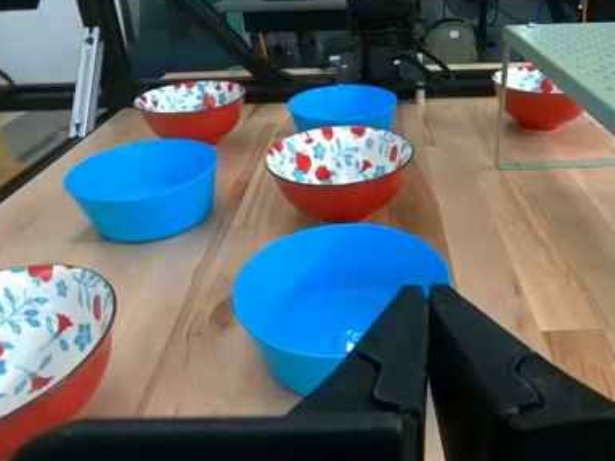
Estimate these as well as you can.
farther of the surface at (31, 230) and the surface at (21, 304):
the surface at (31, 230)
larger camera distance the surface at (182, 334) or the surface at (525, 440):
the surface at (182, 334)
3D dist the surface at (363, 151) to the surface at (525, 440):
0.431m
